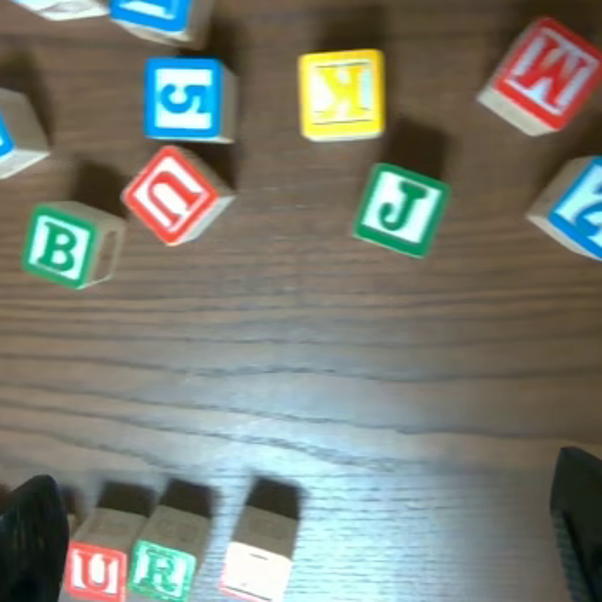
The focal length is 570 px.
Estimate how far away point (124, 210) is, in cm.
26.4
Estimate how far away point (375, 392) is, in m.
0.265
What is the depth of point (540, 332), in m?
0.249
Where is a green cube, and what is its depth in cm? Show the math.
Pixel: (406, 198)
Endpoints: (363, 197), (440, 223)
Span in the image = sqrt((440 - 363)^2 + (223 - 197)^2) = 81 px
True span ≈ 3.1 cm
Distance from the camera = focal length * true span / span in the image = 570 * 3.1 / 81 = 21.8 cm
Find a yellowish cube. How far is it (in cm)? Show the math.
Pixel: (340, 73)
Endpoints: (342, 52), (342, 139)
Span in the image = 139 - 52 = 87 px
True span ≈ 3.1 cm
Distance from the camera = focal length * true span / span in the image = 570 * 3.1 / 87 = 20.3 cm
